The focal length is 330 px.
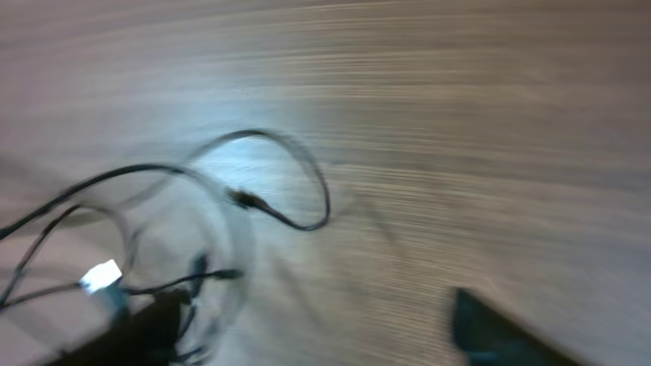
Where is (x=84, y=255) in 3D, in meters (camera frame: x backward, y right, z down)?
(-0.347, -0.252, 0.078)

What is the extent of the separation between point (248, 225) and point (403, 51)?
0.629 feet

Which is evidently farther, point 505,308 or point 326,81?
point 326,81

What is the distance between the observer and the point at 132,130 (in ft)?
1.10

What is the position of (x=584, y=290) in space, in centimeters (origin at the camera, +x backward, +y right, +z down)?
(-21.1, 16.9, 7.0)

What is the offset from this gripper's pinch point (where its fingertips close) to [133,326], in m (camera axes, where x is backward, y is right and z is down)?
(0.028, -0.039, -0.005)

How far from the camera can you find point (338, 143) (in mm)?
268

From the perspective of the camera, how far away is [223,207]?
29.7 centimetres

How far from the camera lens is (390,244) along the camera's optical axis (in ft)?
0.82

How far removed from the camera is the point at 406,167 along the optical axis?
25.0cm

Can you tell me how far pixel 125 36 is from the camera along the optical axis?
34.8cm

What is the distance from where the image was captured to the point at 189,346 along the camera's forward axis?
0.30 m

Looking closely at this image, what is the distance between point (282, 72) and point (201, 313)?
0.23 metres

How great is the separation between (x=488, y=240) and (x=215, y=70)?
0.897 ft

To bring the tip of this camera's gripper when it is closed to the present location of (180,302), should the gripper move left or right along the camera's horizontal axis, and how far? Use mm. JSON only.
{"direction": "left", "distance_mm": 37}

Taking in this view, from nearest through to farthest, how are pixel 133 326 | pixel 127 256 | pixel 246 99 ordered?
pixel 133 326 → pixel 246 99 → pixel 127 256

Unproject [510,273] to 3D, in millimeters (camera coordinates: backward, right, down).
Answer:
(-224, 129, 63)

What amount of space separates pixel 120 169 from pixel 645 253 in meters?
0.43

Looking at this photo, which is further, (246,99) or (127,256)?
(127,256)

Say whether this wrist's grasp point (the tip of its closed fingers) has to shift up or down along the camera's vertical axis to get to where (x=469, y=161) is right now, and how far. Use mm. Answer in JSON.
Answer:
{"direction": "up", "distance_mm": 50}

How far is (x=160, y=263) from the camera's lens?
12.44 inches

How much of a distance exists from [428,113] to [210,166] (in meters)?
0.20

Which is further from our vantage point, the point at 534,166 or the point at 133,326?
the point at 534,166

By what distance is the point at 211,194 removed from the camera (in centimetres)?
30.2

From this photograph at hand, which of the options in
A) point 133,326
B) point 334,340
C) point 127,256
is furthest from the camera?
point 127,256

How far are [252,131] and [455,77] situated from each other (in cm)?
17.1

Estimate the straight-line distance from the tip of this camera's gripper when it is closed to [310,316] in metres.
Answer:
0.19
